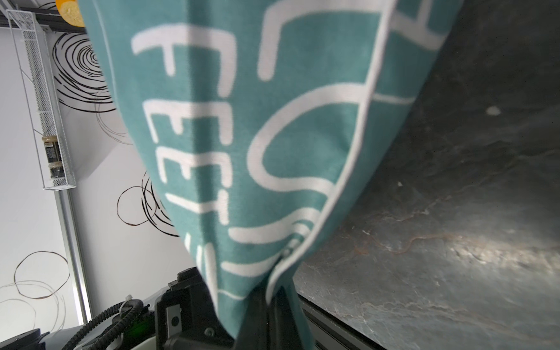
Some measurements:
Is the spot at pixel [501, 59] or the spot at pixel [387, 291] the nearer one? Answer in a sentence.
The spot at pixel [501, 59] is nearer.

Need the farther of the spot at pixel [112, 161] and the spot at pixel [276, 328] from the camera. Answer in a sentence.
The spot at pixel [112, 161], it's more distant.

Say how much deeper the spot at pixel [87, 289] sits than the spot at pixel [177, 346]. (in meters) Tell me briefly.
Just about 0.493 m.

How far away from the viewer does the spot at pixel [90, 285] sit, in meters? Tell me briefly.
Around 0.625 m.

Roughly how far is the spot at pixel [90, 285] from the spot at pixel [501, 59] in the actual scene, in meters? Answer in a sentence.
It comes to 0.934 m.

